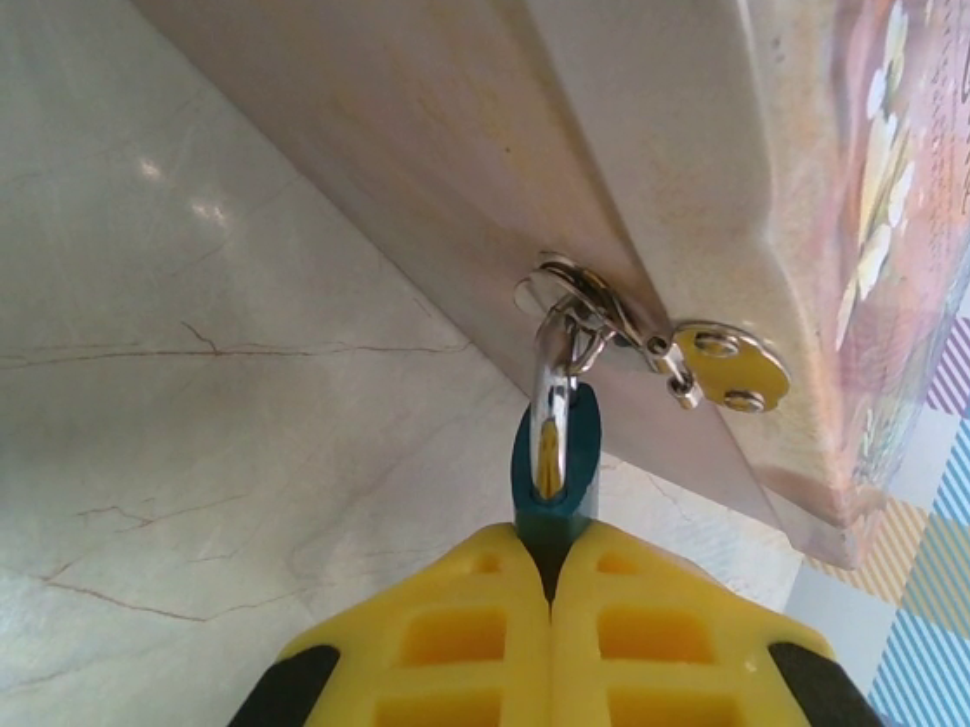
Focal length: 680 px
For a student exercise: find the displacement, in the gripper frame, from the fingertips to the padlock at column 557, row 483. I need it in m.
0.001 right; 0.017 up; 0.002 back

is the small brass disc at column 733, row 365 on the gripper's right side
yes

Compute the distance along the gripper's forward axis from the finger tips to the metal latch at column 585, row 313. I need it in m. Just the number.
0.006

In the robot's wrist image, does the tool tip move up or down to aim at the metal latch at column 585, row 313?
up

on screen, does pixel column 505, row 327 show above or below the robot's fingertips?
above

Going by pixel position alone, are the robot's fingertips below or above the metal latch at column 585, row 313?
below

